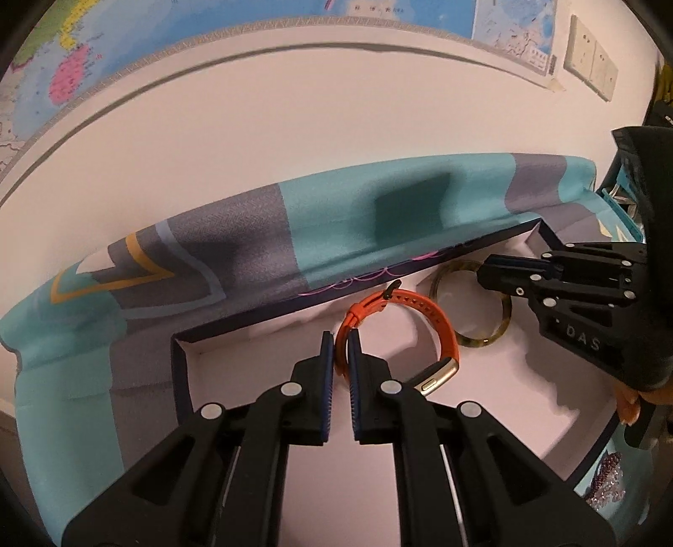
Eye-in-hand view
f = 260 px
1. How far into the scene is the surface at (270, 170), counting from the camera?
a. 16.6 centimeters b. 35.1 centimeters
a.
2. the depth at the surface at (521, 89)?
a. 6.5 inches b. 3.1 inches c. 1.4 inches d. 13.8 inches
a.
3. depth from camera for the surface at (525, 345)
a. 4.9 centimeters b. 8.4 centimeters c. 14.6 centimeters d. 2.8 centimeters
c.
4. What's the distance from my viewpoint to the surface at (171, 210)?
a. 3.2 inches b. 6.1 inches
b.
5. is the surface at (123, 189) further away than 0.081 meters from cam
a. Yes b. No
a.
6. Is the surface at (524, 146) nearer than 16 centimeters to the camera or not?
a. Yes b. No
b.
